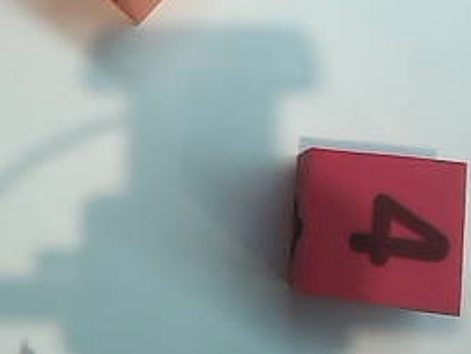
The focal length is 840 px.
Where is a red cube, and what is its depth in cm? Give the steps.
Position in the image: (380, 218)
Opposite edges: (296, 223), (463, 238)
Size in the image = sqrt((463 - 296)**2 + (238 - 223)**2) = 168 px
Physical size ~ 5.3 cm
Distance = focal length * physical size / size in the image = 840 * 5.3 / 168 = 26.5 cm
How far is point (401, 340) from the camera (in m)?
0.32
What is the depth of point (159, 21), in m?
0.35
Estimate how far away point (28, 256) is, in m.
0.34
